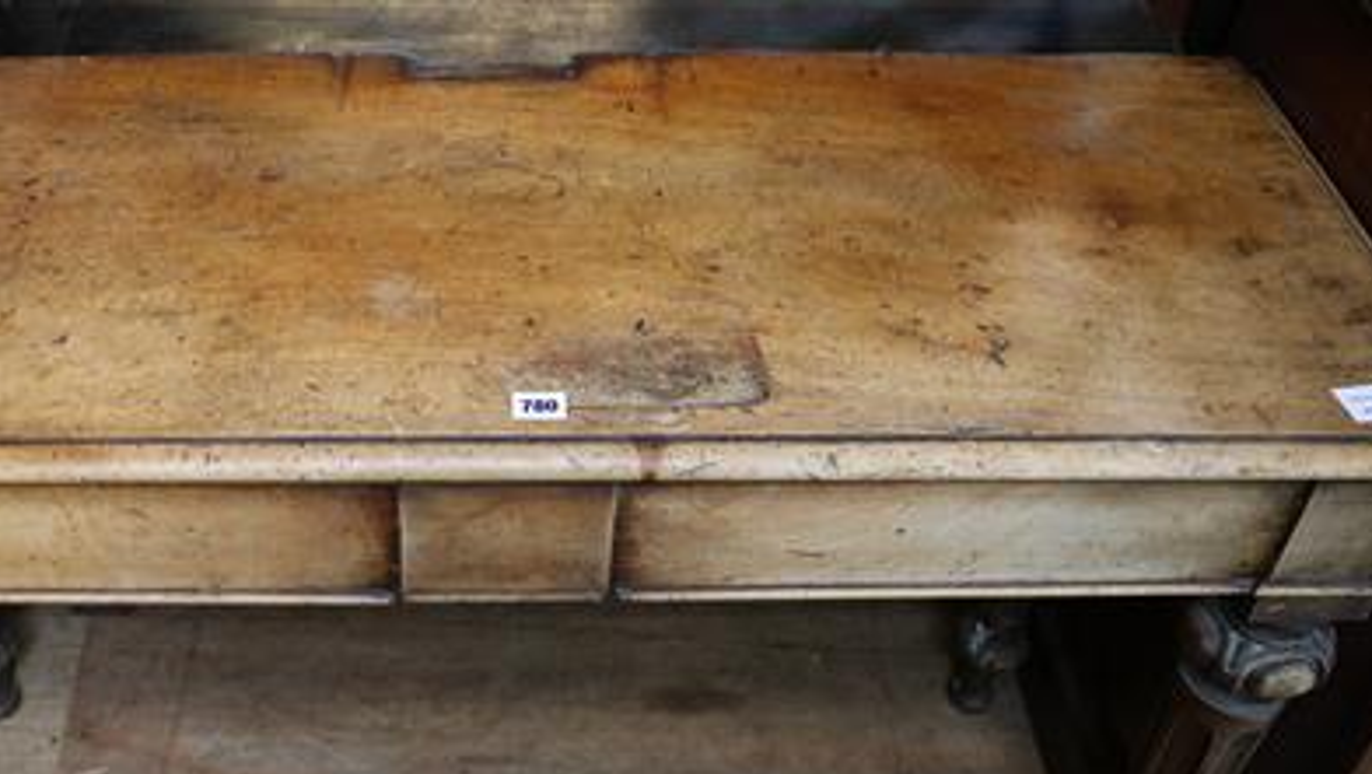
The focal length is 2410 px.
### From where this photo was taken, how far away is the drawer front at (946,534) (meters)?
1.507m

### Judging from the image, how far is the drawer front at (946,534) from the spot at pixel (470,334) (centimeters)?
32.2cm

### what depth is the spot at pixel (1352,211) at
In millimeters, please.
1608mm

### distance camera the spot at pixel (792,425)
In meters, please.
1.440m

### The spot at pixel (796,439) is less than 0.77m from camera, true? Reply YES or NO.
NO

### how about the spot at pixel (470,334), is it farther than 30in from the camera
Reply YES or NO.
YES

